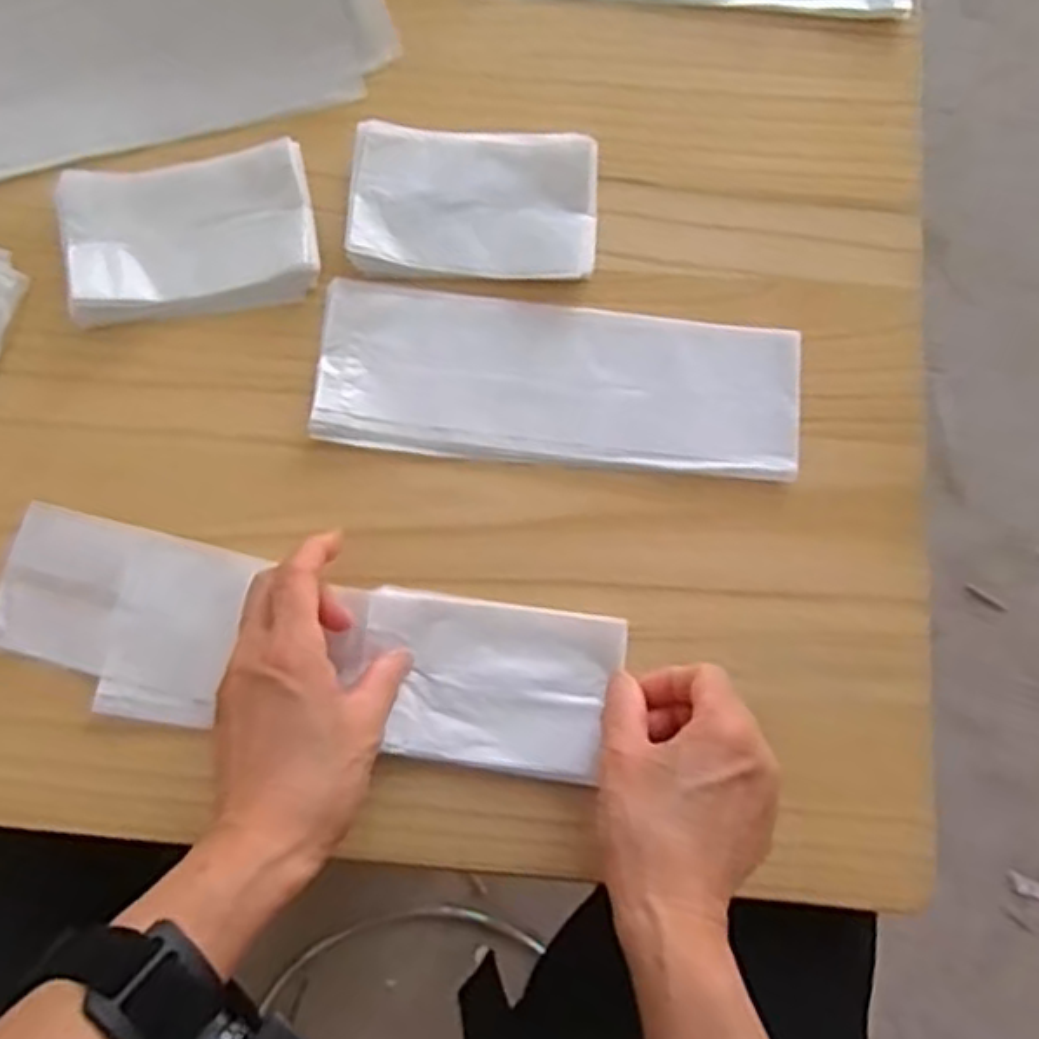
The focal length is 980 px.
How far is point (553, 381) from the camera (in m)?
0.51
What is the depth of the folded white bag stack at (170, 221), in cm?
51.3
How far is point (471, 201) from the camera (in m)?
0.51
